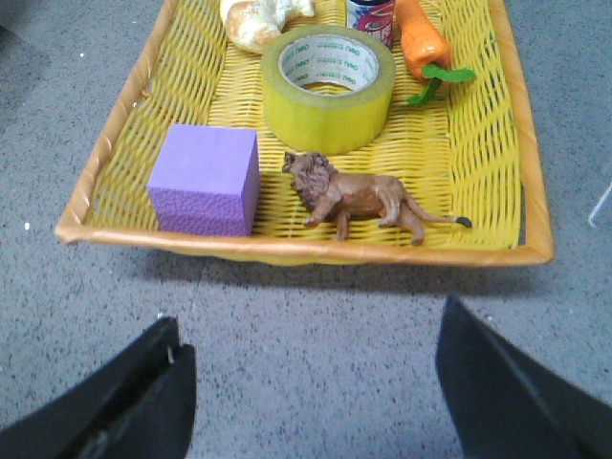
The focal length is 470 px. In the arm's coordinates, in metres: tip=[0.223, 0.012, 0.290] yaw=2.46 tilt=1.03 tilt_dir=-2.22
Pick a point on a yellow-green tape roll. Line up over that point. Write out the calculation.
Yellow-green tape roll: at (326, 123)
Spot straight below the gripper: below the picture
Offset right in the picture ~ 0.008 m
Offset up in the picture ~ 0.234 m
Picture right, in the arm's axes = (cos(yaw), sin(yaw)) = (cos(2.46), sin(2.46)) = (-0.777, 0.630)
Picture up, in the arm's axes = (-sin(yaw), cos(yaw)) = (-0.630, -0.777)
Move = offset right * picture right + offset up * picture up = 0.008 * (-0.777, 0.630) + 0.234 * (-0.630, -0.777) = (-0.154, -0.177) m
Goal = tip + move = (0.223, 0.012) + (-0.154, -0.177) = (0.069, -0.165) m
Length of the move = sqrt((-0.154)**2 + (-0.177)**2) = 0.235 m
Already lined up (within 0.02 m)? 0.235 >= 0.02, so no
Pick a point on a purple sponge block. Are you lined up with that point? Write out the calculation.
Purple sponge block: at (203, 186)
Spot straight below the gripper: below the picture
Offset right in the picture ~ -0.071 m
Offset up in the picture ~ 0.150 m
Picture right, in the arm's axes = (cos(yaw), sin(yaw)) = (cos(2.46), sin(2.46)) = (-0.777, 0.630)
Picture up, in the arm's axes = (-sin(yaw), cos(yaw)) = (-0.630, -0.777)
Move = offset right * picture right + offset up * picture up = -0.071 * (-0.777, 0.630) + 0.150 * (-0.630, -0.777) = (-0.039, -0.161) m
Goal = tip + move = (0.223, 0.012) + (-0.039, -0.161) = (0.184, -0.149) m
Length of the move = sqrt((-0.039)**2 + (-0.161)**2) = 0.166 m
Lined up (within 0.02 m)? 0.166 >= 0.02, so no
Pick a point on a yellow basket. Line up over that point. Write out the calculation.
Yellow basket: at (464, 153)
Spot straight below the gripper: below the picture
Offset right in the picture ~ 0.112 m
Offset up in the picture ~ 0.217 m
Picture right, in the arm's axes = (cos(yaw), sin(yaw)) = (cos(2.46), sin(2.46)) = (-0.777, 0.630)
Picture up, in the arm's axes = (-sin(yaw), cos(yaw)) = (-0.630, -0.777)
Move = offset right * picture right + offset up * picture up = 0.112 * (-0.777, 0.630) + 0.217 * (-0.630, -0.777) = (-0.224, -0.098) m
Goal = tip + move = (0.223, 0.012) + (-0.224, -0.098) = (-0.001, -0.086) m
Length of the move = sqrt((-0.224)**2 + (-0.098)**2) = 0.244 m
Already lined up (within 0.02 m)? 0.244 >= 0.02, so no
